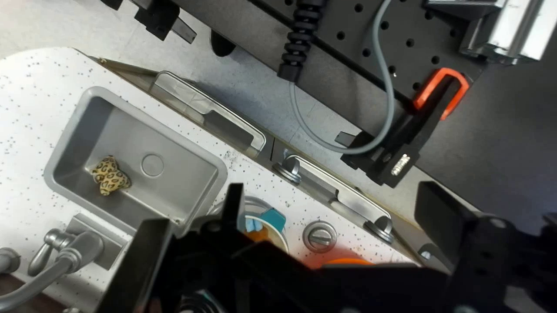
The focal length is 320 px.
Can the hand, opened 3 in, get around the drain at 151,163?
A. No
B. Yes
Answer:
B
